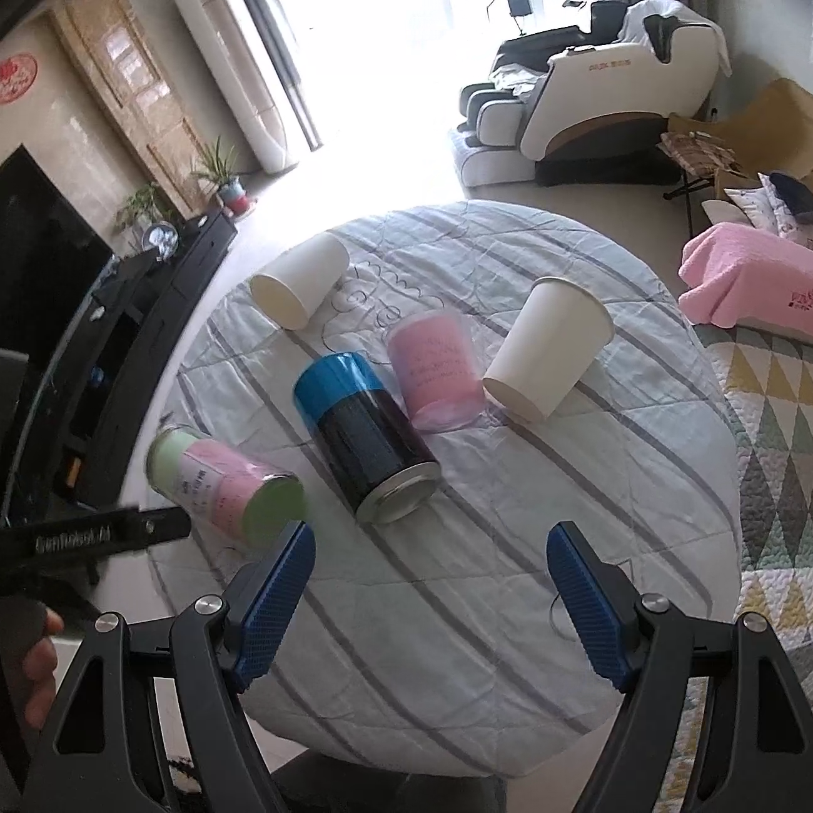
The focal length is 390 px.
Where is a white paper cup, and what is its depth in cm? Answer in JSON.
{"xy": [562, 326], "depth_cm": 23.9}
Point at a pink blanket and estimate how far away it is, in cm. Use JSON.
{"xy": [743, 272], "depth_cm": 49.2}
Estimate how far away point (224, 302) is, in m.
0.41
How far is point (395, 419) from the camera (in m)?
0.24
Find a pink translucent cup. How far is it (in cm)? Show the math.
Location: (430, 351)
Edge pixels: (420, 314), (453, 428)
Size in pixels = √((453 - 420)² + (428 - 314)²) = 119 px
Real size ≈ 8.4 cm
Distance from the camera = focal length · real size / size in pixels = 390 · 8.4 / 119 = 27.5 cm
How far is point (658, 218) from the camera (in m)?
1.27
